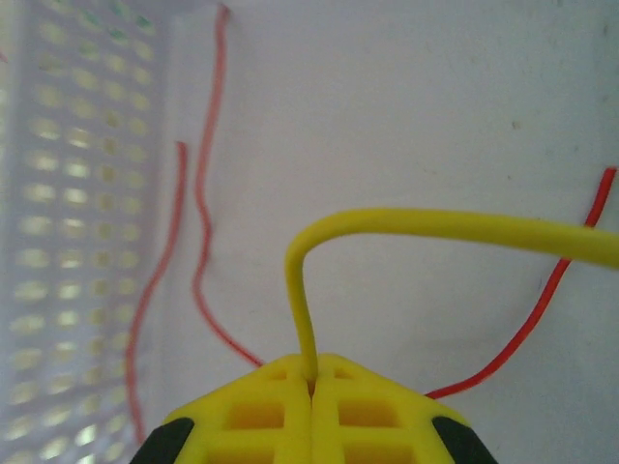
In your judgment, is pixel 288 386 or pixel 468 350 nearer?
pixel 288 386

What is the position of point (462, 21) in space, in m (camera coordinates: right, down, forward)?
(0.062, -0.083, 0.148)

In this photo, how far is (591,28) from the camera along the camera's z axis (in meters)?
0.129

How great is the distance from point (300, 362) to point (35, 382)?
146 millimetres

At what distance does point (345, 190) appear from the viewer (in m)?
0.167

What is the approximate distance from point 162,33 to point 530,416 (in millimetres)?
249

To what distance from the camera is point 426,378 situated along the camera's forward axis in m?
0.146

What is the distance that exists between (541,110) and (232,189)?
137 millimetres

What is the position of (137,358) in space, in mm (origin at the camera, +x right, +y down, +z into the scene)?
(-89, 66, 201)

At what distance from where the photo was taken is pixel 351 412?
7.2 cm

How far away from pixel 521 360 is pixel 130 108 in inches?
8.38

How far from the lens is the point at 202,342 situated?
7.77 inches

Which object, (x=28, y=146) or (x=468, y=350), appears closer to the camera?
(x=468, y=350)

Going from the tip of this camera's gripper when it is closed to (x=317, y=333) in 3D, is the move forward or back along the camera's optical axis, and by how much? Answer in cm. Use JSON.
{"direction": "forward", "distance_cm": 7.5}

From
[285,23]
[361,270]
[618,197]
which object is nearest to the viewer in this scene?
[618,197]

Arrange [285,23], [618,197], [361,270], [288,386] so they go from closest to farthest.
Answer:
[288,386]
[618,197]
[361,270]
[285,23]

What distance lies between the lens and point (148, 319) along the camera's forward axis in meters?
0.206

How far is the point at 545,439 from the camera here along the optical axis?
5.00 inches

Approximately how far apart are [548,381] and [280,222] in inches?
4.78

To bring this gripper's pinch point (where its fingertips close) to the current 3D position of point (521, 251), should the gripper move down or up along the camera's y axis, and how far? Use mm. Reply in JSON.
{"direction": "up", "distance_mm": 29}

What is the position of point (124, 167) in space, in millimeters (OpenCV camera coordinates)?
(-95, -34, 198)

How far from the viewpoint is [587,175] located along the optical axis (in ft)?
0.414

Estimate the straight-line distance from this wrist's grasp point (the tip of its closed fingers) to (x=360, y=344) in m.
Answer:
0.071

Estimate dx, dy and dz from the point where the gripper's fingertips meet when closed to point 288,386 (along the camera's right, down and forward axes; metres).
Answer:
(-0.005, -0.005, -0.017)

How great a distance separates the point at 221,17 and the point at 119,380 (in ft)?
0.656

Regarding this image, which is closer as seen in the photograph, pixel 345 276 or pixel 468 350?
pixel 468 350

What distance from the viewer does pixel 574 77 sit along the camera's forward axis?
0.426 ft
